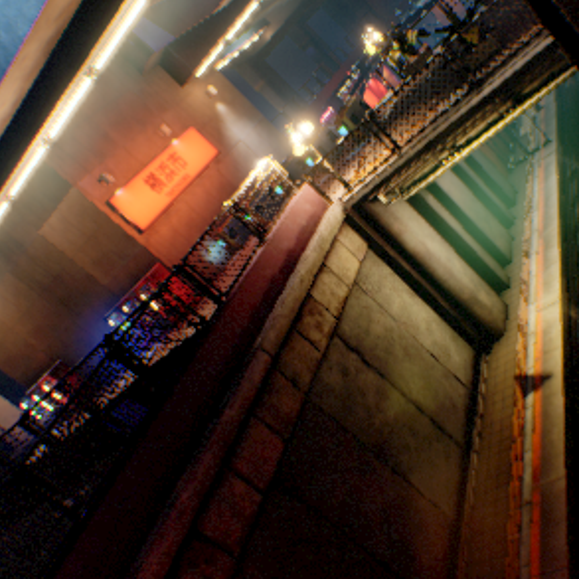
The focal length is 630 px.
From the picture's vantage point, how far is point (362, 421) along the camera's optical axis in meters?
13.6

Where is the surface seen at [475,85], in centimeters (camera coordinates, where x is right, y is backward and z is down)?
(430, -1406, -468)

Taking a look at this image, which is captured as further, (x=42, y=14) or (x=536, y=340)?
(x=536, y=340)

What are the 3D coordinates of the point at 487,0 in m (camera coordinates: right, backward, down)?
(6.57, -20.13, -9.53)

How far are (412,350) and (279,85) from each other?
5088cm

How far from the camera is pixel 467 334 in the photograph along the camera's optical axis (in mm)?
17810

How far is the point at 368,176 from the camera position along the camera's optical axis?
53.2 ft

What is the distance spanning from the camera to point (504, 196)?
23.6 meters

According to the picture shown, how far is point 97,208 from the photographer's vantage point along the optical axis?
22897mm

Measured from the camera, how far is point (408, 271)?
17176 mm

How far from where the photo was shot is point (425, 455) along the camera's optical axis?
14309 mm

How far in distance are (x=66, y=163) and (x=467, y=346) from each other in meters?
15.0

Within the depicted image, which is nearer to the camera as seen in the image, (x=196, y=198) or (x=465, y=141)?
(x=465, y=141)

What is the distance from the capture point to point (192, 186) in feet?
86.5

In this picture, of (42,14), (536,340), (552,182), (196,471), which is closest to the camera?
(196,471)

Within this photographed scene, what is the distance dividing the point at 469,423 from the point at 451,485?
2156 millimetres

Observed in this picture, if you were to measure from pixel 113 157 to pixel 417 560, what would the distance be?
59.6 feet

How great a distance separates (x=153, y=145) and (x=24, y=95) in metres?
11.9

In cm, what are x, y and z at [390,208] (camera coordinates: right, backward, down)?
(283, -1715, -224)

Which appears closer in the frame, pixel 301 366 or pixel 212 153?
pixel 301 366

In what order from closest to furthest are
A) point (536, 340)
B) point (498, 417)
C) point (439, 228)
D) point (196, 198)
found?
1. point (498, 417)
2. point (536, 340)
3. point (439, 228)
4. point (196, 198)

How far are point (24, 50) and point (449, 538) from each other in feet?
42.3

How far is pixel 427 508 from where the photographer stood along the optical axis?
13.5 m
